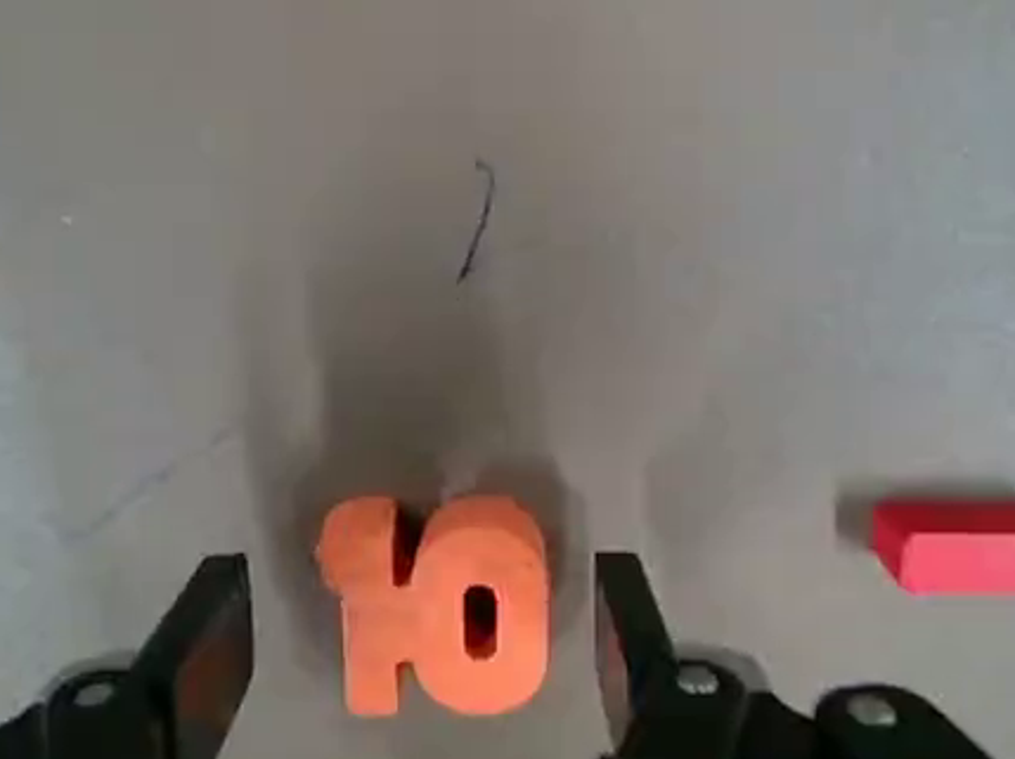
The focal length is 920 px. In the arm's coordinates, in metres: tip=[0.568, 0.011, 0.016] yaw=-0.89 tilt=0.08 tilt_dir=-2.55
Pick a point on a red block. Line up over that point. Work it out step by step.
Red block: pixel (940, 545)
Spot straight below the gripper: (428, 585)
Gap right in the image ≈ 0.088 m
Gap up in the image ≈ 0.005 m
Image right, in the arm's axes = (cos(yaw), sin(yaw)) = (cos(-0.89), sin(-0.89)) = (0.629, -0.777)
Image up, in the arm's axes = (-sin(yaw), cos(yaw)) = (0.777, 0.629)
Move = gap right × image right + gap up × image up = 0.088 × (0.629, -0.777) + 0.005 × (0.777, 0.629) = (0.059, -0.065) m
Target = tip + move = (0.568, 0.011) + (0.059, -0.065) = (0.627, -0.054) m
Distance to move = √(0.059² + (-0.065)²) = 0.088 m
Already lined up (within 0.02 m)? 0.088 ≥ 0.02, so no
